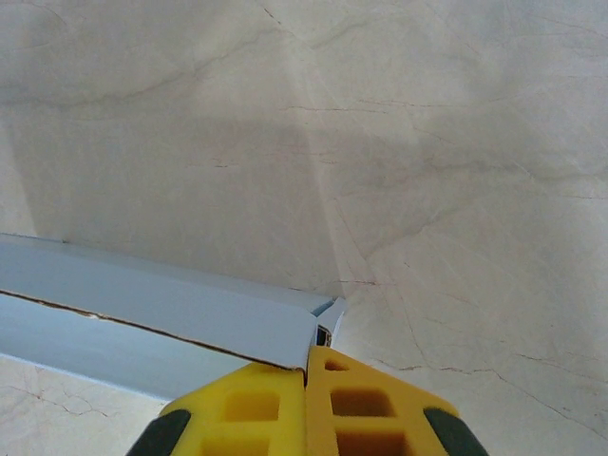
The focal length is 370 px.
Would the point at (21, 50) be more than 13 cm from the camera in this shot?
yes
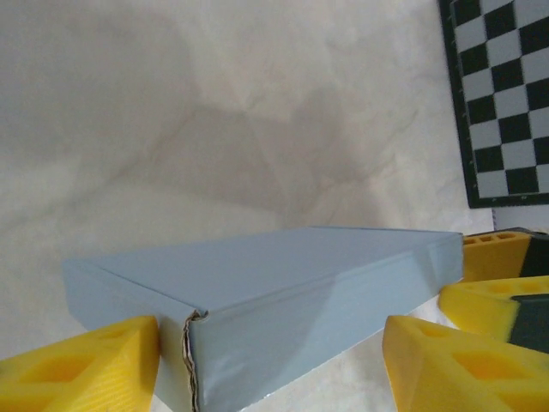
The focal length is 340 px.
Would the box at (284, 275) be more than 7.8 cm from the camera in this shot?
yes
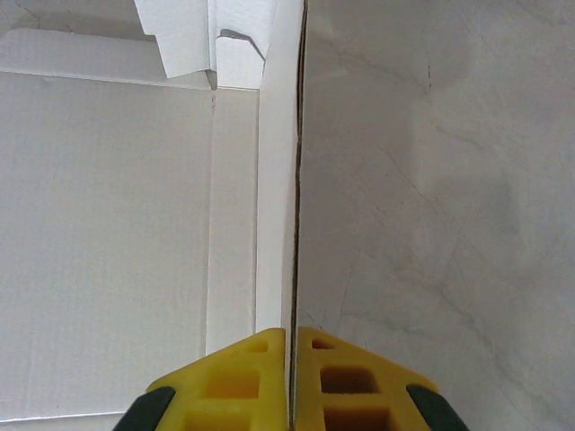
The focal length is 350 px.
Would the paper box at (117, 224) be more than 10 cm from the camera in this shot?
yes
